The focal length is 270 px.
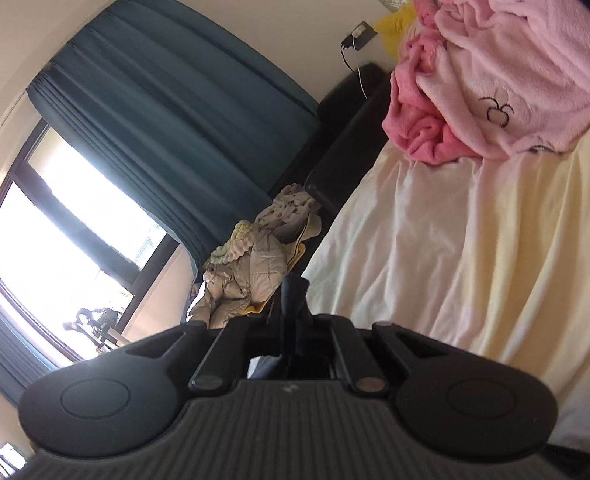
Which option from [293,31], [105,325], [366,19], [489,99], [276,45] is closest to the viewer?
[489,99]

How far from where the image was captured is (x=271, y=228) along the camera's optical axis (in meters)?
1.106

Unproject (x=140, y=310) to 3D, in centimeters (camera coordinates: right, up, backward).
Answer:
(-86.9, -42.5, -141.1)

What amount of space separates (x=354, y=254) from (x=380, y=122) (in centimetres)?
68.7

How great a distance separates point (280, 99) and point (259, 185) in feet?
1.885

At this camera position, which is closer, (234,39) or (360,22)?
(360,22)

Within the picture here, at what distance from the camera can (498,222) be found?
0.225m

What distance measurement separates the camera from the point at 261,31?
1.257 m

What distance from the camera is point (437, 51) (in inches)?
11.92

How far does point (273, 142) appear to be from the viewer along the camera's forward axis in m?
1.549

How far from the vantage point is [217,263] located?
3.654 feet

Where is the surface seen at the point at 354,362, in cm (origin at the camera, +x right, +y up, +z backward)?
(1.7, -3.2, -6.5)

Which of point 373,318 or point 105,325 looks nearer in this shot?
point 373,318

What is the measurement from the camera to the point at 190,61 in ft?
4.422

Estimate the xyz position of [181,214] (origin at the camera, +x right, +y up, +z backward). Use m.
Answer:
(-0.556, 0.123, -1.357)

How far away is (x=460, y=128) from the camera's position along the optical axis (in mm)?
295

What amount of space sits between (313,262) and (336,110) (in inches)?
47.72

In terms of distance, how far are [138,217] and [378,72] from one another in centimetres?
152.1

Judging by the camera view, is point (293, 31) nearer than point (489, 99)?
No

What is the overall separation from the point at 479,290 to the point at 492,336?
5.2 cm

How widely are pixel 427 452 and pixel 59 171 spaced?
2.050 m

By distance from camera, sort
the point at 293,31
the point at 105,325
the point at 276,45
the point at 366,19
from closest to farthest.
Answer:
the point at 366,19 < the point at 105,325 < the point at 293,31 < the point at 276,45

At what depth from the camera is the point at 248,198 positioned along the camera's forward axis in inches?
58.35
